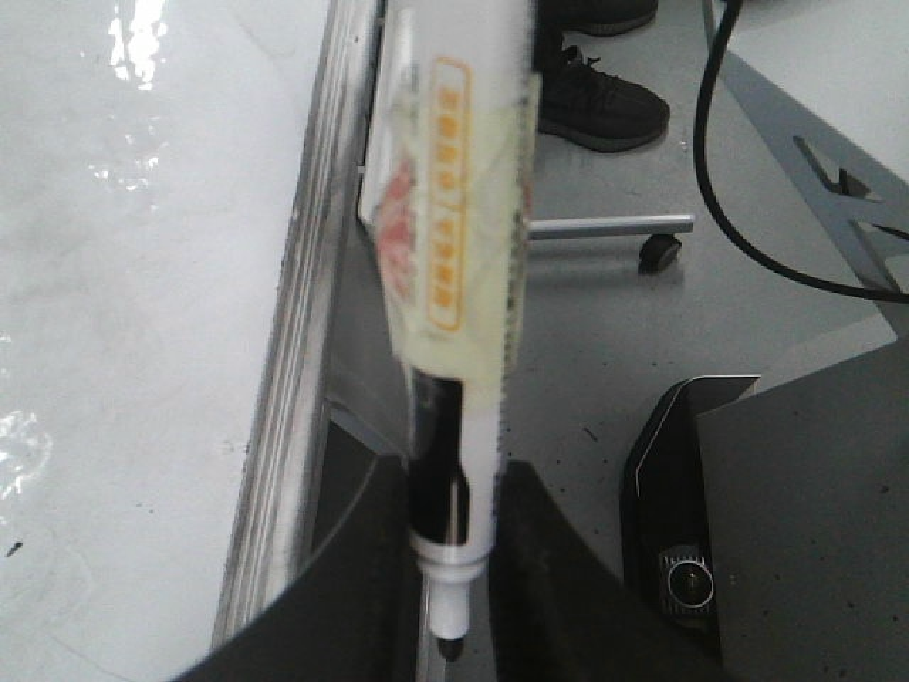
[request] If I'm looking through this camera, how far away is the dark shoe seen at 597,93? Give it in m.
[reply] 1.208 m
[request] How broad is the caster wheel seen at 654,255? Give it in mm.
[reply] 56 mm
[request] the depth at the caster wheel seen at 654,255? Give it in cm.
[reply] 110.6 cm
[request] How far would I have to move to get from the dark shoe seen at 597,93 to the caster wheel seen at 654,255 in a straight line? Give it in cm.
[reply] 31.2 cm
